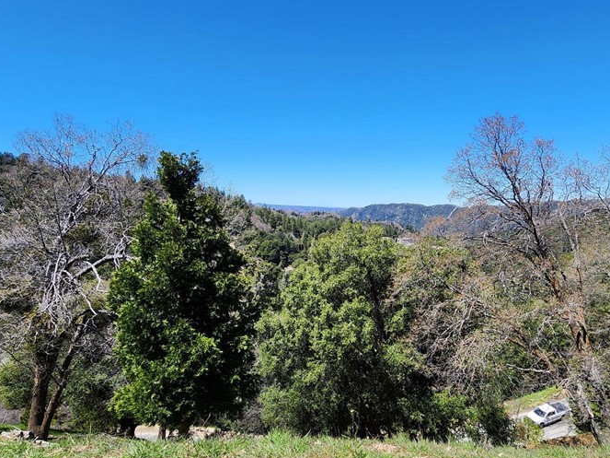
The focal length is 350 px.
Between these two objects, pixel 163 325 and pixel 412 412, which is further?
pixel 412 412

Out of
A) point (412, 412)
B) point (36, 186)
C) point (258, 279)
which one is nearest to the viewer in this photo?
point (412, 412)

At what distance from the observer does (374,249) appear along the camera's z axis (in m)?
12.4

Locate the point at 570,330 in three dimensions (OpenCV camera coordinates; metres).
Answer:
(6.96, 2.67, 8.00)

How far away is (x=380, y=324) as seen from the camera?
12373mm

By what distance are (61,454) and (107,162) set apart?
10575 mm

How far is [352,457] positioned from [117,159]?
1243 cm

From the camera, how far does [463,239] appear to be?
970 centimetres

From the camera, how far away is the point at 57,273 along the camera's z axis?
11.3 metres

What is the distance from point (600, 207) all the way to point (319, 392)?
34.2ft

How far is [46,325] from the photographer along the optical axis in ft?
39.3

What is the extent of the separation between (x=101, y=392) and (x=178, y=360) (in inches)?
556

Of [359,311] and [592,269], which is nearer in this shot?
[592,269]

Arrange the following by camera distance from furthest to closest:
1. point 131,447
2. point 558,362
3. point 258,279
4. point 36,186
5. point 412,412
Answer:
point 258,279, point 36,186, point 412,412, point 558,362, point 131,447

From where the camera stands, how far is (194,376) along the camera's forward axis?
8.50 meters

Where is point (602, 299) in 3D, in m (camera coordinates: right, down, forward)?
(10.02, 2.38, 10.22)

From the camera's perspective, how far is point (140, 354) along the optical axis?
8922 millimetres

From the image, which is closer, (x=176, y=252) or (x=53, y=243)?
(x=176, y=252)

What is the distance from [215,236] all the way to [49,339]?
6.90 meters

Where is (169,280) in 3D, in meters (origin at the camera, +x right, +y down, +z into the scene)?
(-3.08, 1.31, 8.96)

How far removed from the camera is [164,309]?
8.95 meters

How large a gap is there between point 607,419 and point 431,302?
554cm

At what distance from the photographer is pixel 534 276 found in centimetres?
899
